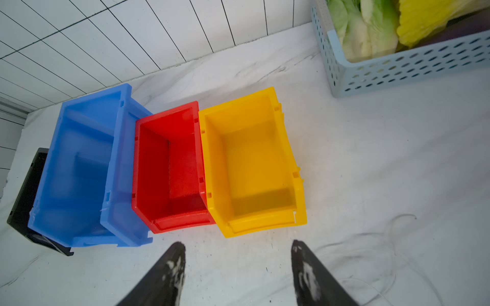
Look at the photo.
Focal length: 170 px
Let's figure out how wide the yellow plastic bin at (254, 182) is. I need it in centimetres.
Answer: 12 cm
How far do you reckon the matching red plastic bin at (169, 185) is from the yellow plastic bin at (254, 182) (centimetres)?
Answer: 17 cm
